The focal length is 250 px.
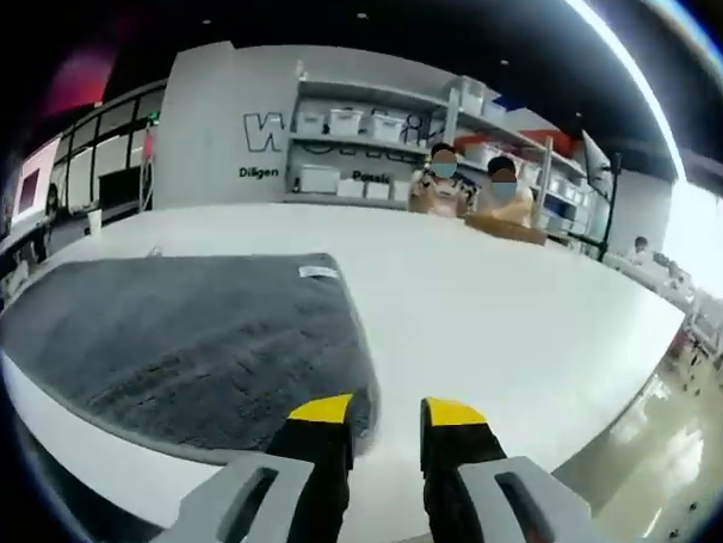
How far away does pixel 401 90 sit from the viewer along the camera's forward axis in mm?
1936

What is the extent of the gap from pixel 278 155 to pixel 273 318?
8.967 feet

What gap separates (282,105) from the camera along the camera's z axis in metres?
2.26

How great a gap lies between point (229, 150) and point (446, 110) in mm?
2391

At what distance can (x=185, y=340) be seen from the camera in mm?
178

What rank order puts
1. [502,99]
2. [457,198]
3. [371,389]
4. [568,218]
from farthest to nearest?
[568,218], [502,99], [457,198], [371,389]

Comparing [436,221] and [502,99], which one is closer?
[436,221]

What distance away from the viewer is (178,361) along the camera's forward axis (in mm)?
153

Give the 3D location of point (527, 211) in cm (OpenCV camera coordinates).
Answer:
(106.9, -40.4, 135.2)

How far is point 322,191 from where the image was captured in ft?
7.77

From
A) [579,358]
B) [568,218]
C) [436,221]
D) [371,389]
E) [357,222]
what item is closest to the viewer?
[371,389]

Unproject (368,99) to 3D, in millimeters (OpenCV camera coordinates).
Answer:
(36, -1847, 2258)

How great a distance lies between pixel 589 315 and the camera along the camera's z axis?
0.30 meters

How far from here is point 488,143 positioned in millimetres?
2801

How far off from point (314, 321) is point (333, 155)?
2.73 metres

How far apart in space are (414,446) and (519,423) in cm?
8.2

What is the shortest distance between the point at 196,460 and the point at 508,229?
109.9 cm

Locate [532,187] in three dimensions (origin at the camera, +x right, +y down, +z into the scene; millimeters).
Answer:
(2182, -1118, 2594)

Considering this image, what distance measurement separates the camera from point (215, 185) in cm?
240.4

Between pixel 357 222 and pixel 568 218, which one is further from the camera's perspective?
pixel 568 218

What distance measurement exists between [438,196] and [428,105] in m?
1.40

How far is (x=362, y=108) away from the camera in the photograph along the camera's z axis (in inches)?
95.12

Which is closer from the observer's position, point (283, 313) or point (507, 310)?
point (283, 313)
